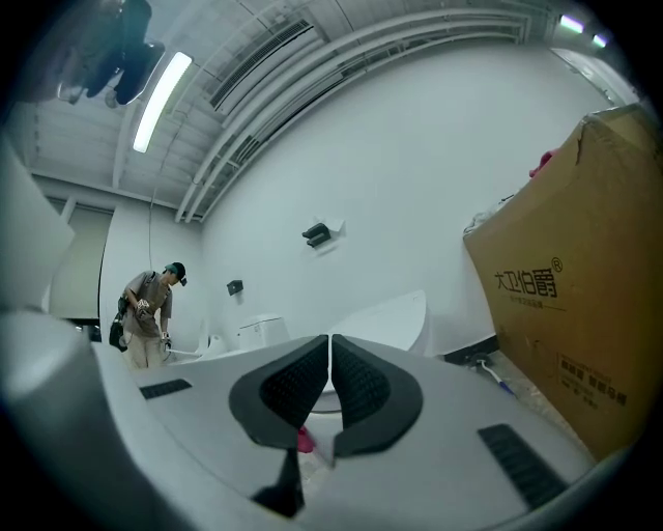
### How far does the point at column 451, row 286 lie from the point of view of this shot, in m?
About 0.706 m from the camera.

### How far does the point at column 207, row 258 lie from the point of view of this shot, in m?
About 2.082 m from the camera.

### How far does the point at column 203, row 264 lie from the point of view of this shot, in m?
About 2.161 m from the camera.

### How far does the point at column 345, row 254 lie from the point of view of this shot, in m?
About 1.009 m from the camera.

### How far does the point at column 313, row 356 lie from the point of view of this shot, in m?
About 0.089 m from the camera.

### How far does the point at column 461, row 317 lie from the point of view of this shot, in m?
About 0.662 m from the camera.

